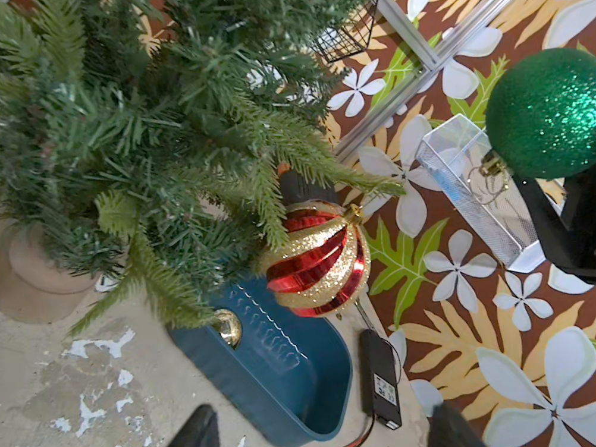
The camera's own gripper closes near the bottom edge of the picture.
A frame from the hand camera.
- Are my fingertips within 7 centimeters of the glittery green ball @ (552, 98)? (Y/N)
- N
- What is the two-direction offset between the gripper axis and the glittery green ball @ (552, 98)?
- 9.7 centimeters right, 4.8 centimeters up
